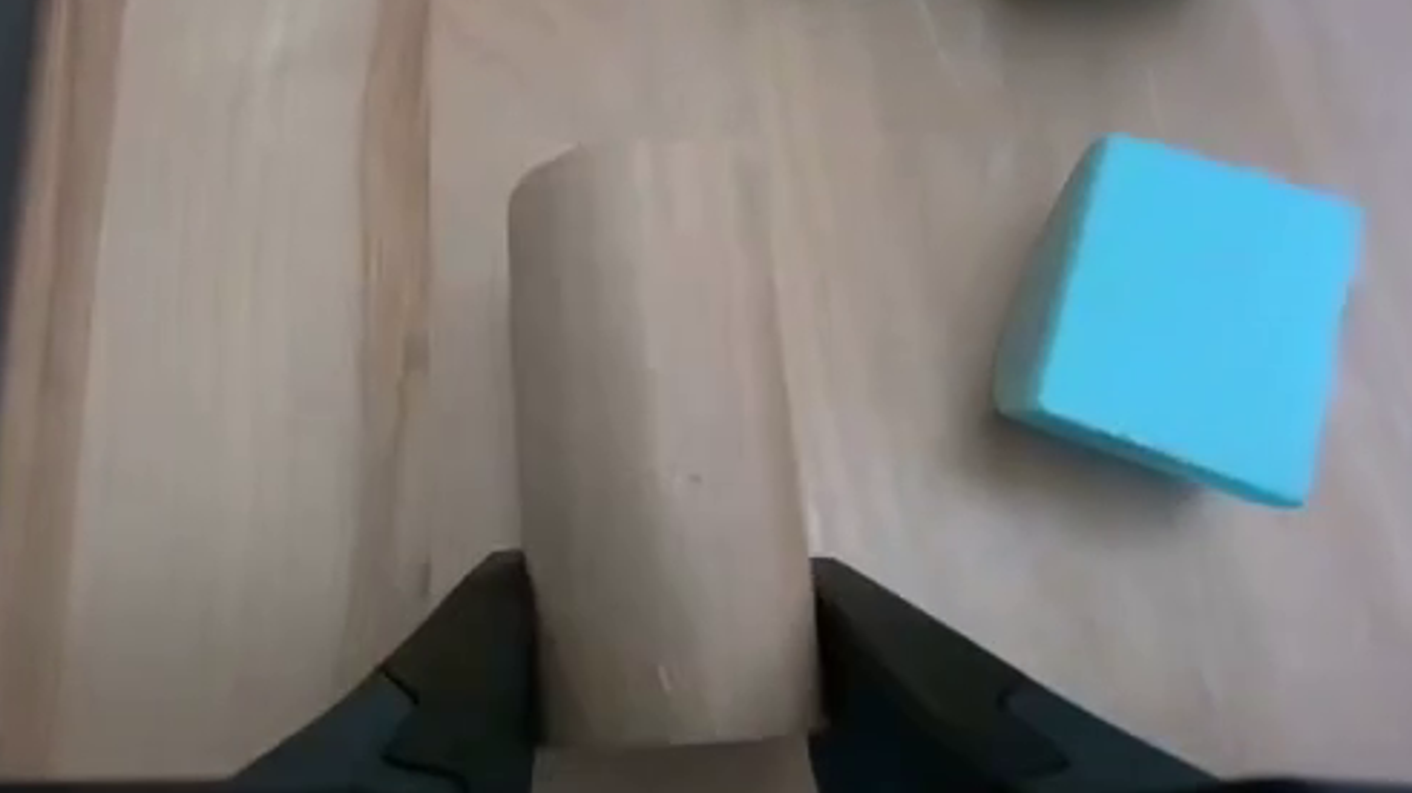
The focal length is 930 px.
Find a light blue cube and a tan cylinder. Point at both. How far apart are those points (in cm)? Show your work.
Light blue cube: at (1177, 317), depth ~ 9.9 cm
Tan cylinder: at (659, 441), depth ~ 9.1 cm
Difference across the image ~ 5.8 cm
Depth difference = 9.9 - 9.1 = 0.8 cm
Straight-line distance = sqrt(difference across the image**2 + depth difference**2) = sqrt(5.8**2 + 0.8**2) = 5.9 cm
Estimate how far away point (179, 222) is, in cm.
12.9
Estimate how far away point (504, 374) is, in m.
0.12
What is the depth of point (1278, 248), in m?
0.10
